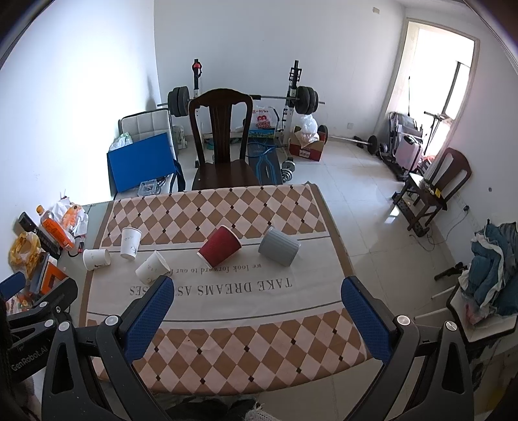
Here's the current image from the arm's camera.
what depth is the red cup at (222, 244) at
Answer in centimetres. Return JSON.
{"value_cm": 54.5}

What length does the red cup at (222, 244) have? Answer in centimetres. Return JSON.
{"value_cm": 11.4}

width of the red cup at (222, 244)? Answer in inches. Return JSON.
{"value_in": 3.1}

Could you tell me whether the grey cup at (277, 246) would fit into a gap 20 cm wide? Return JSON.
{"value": true}

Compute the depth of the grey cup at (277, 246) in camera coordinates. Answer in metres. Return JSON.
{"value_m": 0.548}

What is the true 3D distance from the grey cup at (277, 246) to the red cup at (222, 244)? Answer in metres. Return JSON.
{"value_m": 0.154}

